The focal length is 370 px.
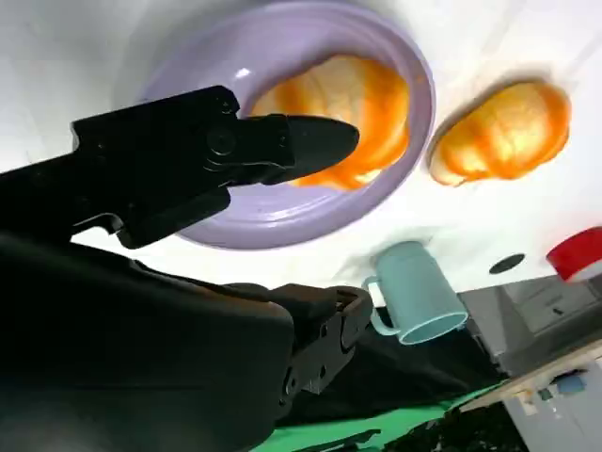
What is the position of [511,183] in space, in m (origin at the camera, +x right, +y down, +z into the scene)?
(0.217, -0.048, 0.379)

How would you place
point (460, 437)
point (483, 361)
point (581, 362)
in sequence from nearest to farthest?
point (483, 361) → point (581, 362) → point (460, 437)

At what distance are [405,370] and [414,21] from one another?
81.2 cm

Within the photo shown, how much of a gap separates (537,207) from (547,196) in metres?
0.021

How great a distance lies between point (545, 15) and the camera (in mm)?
232

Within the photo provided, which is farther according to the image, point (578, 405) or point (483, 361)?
point (578, 405)

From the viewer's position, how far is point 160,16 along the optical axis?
0.171 m

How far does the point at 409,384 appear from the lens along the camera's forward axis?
851mm

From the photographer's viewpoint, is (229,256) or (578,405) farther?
(578,405)

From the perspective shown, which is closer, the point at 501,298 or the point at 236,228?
the point at 236,228

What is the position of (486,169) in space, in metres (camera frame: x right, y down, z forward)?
(0.144, -0.047, 0.285)

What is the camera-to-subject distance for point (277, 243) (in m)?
0.310

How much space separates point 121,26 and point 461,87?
0.216 metres

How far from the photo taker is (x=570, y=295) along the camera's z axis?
1.632m

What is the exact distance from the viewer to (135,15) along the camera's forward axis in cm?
16.8

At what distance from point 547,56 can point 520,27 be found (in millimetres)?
44

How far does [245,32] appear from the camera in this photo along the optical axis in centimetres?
17.7

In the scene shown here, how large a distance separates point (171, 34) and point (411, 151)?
0.171m

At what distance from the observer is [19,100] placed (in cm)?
18.1

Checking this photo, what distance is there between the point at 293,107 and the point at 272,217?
120mm

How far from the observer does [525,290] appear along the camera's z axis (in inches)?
70.37

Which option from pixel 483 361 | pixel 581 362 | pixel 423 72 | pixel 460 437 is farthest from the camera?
pixel 460 437

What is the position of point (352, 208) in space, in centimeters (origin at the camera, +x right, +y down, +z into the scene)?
(4.2, -1.8, 30.7)
